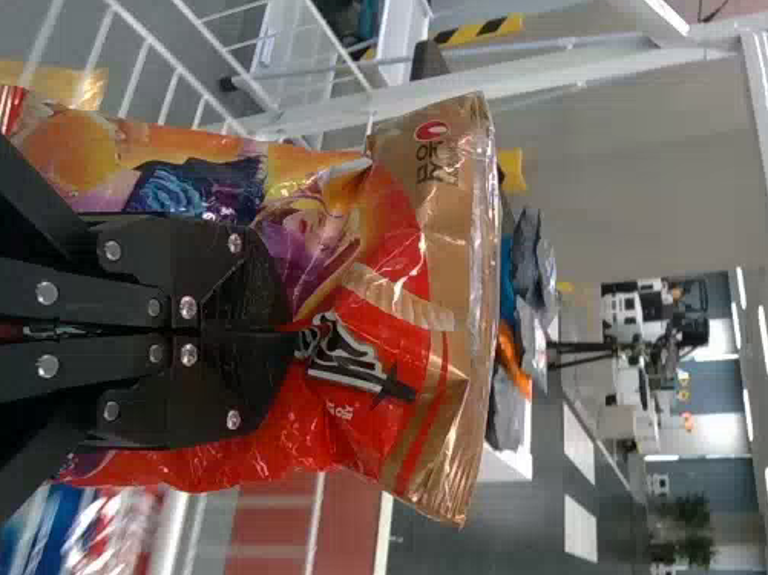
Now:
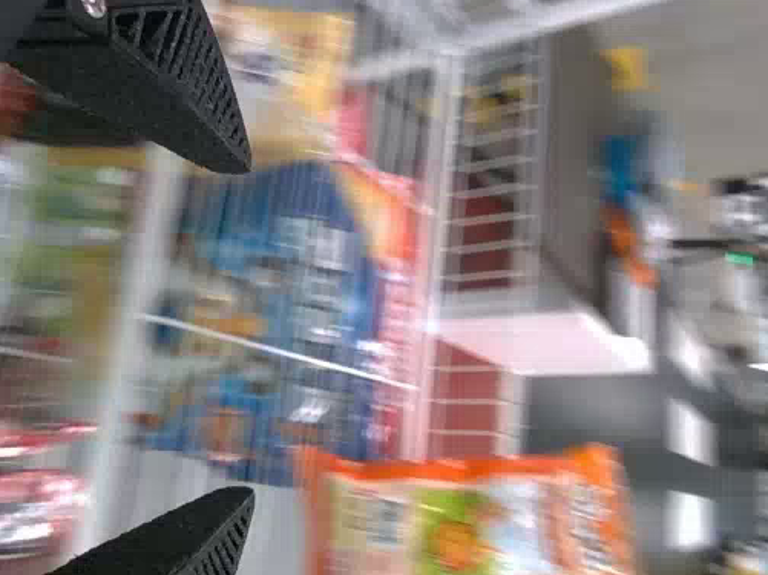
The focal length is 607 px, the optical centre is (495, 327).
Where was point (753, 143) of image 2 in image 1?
[633, 248]
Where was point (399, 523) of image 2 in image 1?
out of view
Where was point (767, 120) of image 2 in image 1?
[645, 227]
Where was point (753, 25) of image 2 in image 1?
[629, 137]
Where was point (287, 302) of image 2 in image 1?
out of view
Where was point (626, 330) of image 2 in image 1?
[511, 443]
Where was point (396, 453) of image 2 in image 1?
out of view
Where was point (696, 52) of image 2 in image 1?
[576, 160]
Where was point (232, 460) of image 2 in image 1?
out of view
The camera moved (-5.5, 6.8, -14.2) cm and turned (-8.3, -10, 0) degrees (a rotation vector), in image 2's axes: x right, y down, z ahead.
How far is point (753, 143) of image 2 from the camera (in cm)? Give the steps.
Same point in image 1: (633, 248)
Lens distortion: small
With the camera's turn undone = (633, 248) rotated by (8.3, 10, 0) degrees = (757, 148)
Shift in y = 148 - 143 = 5 px, too small to triangulate
Estimated depth: about 212.9 cm
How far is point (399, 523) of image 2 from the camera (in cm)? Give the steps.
Same point in image 1: out of view, so can't triangulate
Estimated depth: about 38.2 cm
